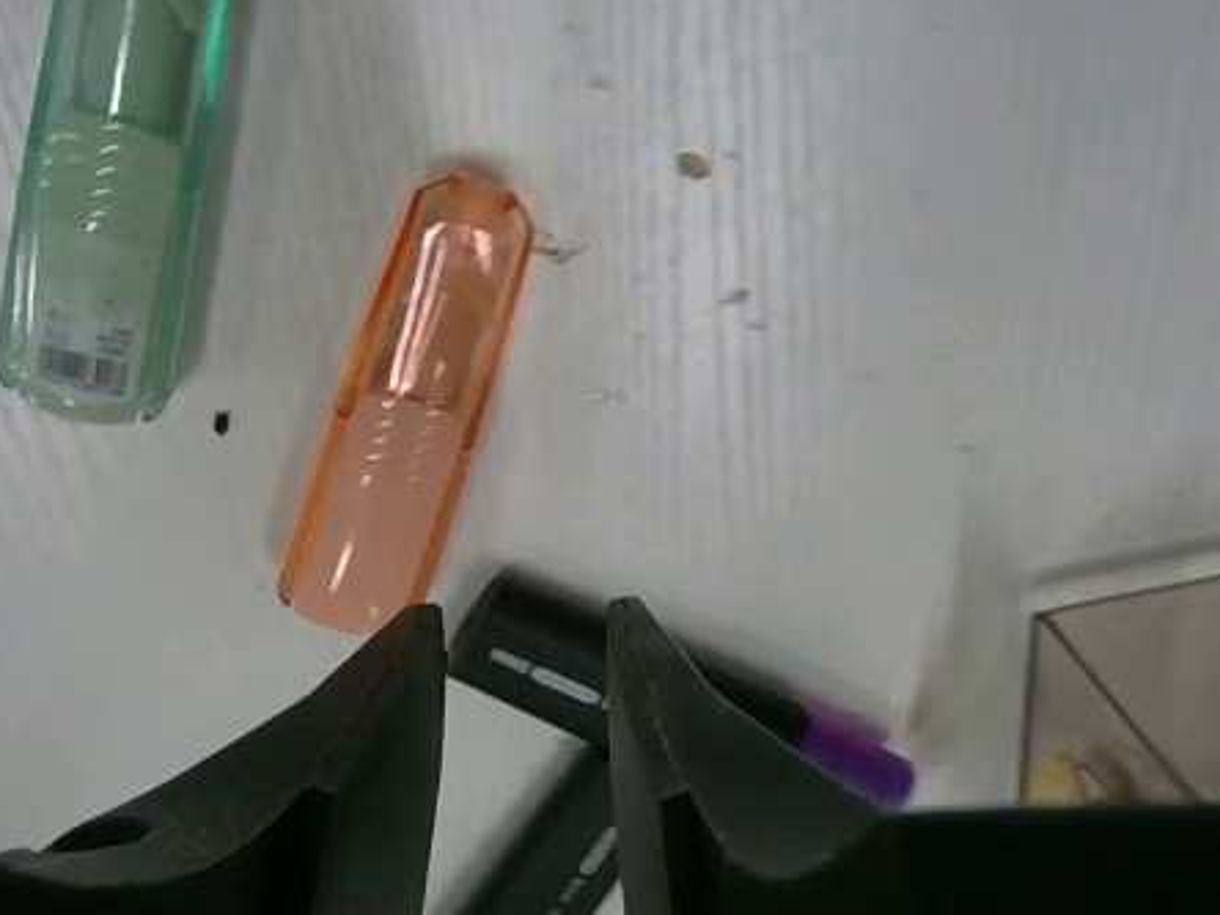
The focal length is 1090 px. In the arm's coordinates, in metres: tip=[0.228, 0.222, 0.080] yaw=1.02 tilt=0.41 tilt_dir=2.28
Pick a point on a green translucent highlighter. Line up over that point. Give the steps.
Green translucent highlighter: pixel (133, 78)
Going straight down, the gripper lands at: (494, 448)
Offset right in the image ~ -0.048 m
Offset up in the image ~ 0.067 m
Image right, in the arm's axes = (cos(yaw), sin(yaw)) = (cos(1.02), sin(1.02)) = (0.523, 0.852)
Image up, in the arm's axes = (-sin(yaw), cos(yaw)) = (-0.852, 0.523)
Move = offset right * image right + offset up * image up = -0.048 * (0.523, 0.852) + 0.067 * (-0.852, 0.523) = (-0.082, -0.006) m
Target = tip + move = (0.228, 0.222) + (-0.082, -0.006) = (0.146, 0.216) m
Length of the move = sqrt((-0.082)**2 + (-0.006)**2) = 0.082 m
Lined up to begin with (within 0.02 m)? 0.082 >= 0.02, so no
